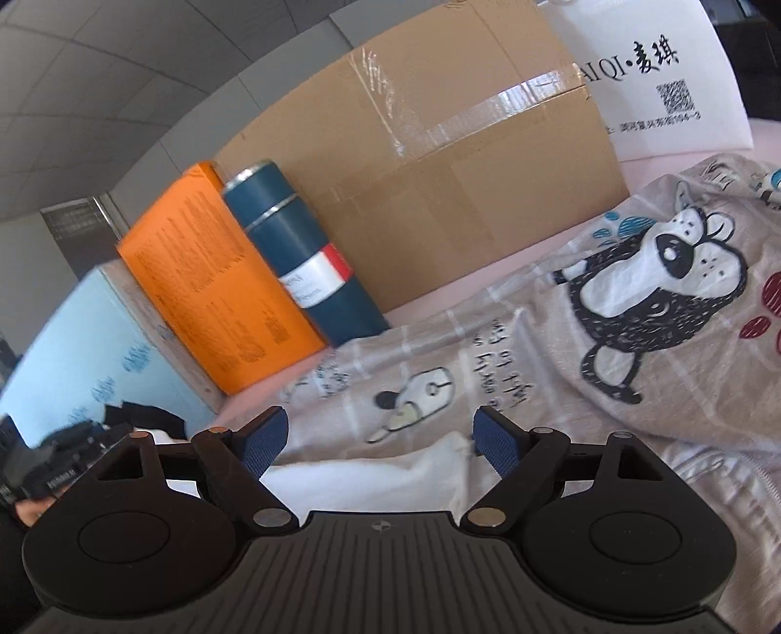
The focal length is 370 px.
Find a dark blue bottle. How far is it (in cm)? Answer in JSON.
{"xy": [275, 219], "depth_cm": 31.0}
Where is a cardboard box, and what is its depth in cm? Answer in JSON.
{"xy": [451, 144], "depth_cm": 32.5}
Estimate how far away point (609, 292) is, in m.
0.21
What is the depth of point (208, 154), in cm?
341.1
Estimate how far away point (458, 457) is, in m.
0.18
